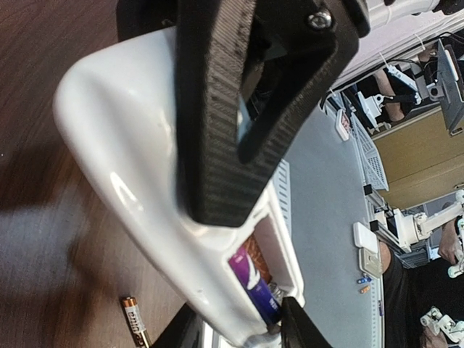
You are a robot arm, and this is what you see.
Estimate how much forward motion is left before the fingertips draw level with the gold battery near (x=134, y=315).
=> 0.033 metres
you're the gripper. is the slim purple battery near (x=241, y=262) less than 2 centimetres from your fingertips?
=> no
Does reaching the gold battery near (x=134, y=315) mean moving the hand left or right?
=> left
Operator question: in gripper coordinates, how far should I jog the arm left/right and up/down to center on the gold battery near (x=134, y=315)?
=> 0.078 metres left, then 0.065 metres down
